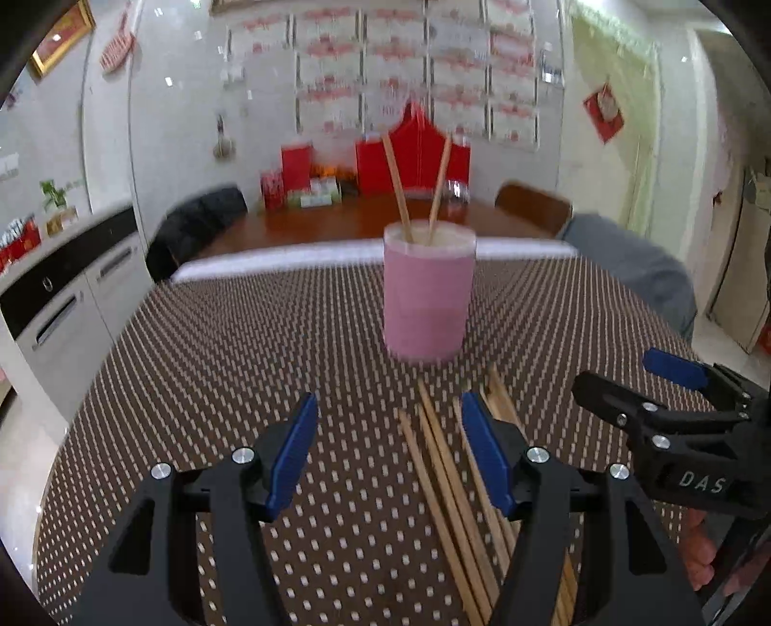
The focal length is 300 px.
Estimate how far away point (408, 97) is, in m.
0.940
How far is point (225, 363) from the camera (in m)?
0.260
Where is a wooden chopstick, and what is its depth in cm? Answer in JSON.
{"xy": [429, 488], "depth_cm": 16.9}
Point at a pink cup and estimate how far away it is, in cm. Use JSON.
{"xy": [427, 283], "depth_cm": 22.7}
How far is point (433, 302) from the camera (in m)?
0.236
